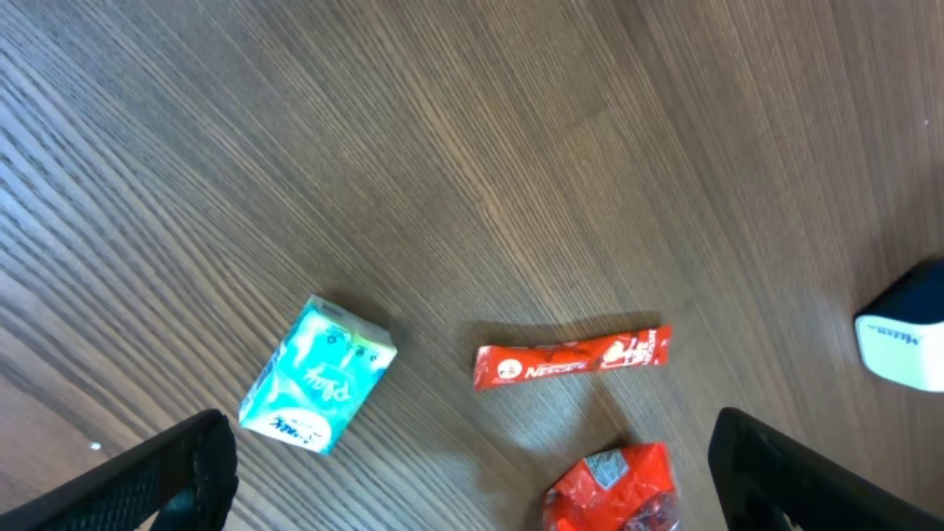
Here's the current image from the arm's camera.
**Is the packet at (335,351) still farther away than 20 cm along the line the tool tip is pointing? (yes/no)**
no

**Sideways adjustment for the packet at (335,351)? Round it. Use a full sentence.**
I need to move sideways to line up with the packet at (335,351), and the move is 7 cm left.

